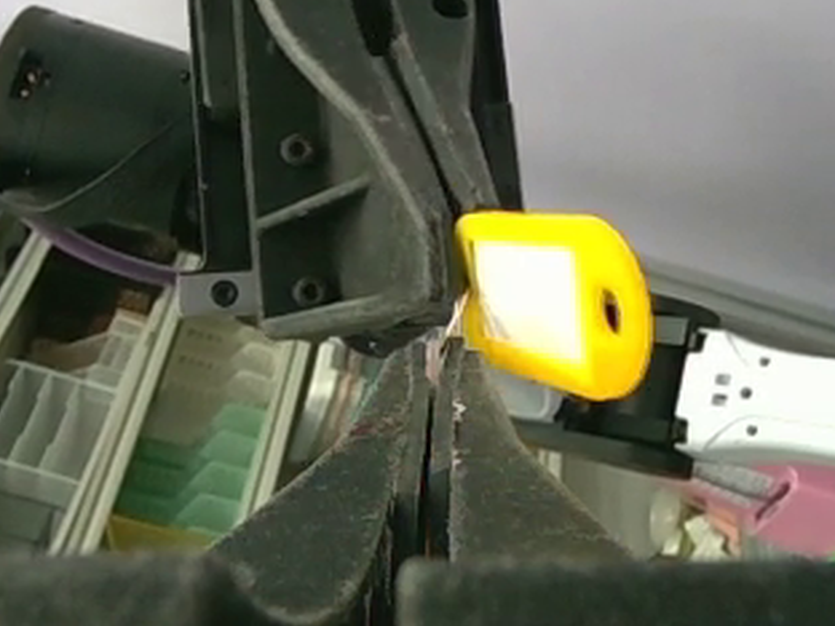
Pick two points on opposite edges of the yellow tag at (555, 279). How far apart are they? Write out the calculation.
Physical size ~ 2.1 cm
Edge pixels: (555, 215), (555, 386)
Size in pixels = 386 - 215 = 171 px
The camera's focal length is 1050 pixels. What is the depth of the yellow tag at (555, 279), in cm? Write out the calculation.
Distance = focal length * physical size / size in pixels = 1050 * 2.1 / 171 = 12.9 cm
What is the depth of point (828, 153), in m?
0.703
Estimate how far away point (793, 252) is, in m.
0.775
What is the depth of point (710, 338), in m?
0.532
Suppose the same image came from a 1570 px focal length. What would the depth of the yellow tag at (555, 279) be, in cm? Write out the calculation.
Distance = focal length * physical size / size in pixels = 1570 * 2.1 / 171 = 19.3 cm
